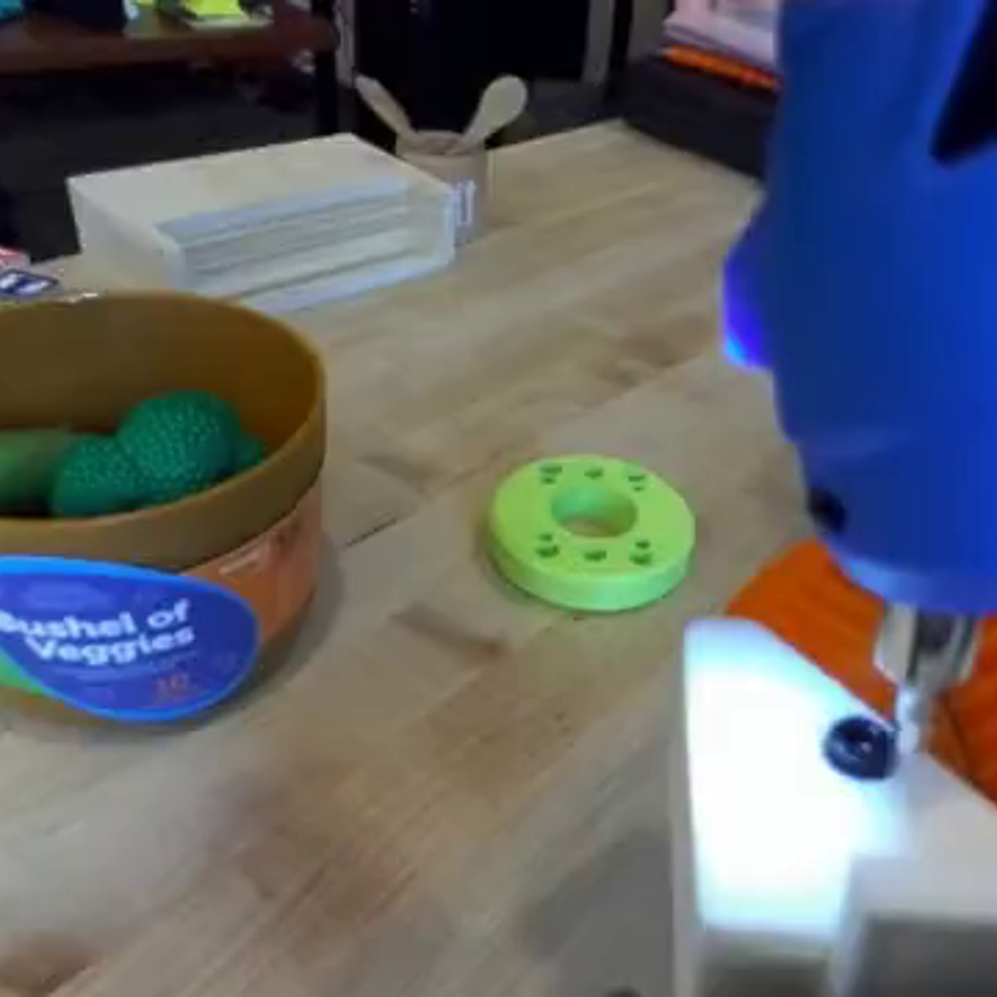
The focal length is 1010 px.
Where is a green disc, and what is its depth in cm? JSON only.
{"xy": [588, 522], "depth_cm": 44.7}
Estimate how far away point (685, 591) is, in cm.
43.4
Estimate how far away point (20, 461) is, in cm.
32.3
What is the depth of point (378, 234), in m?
0.624
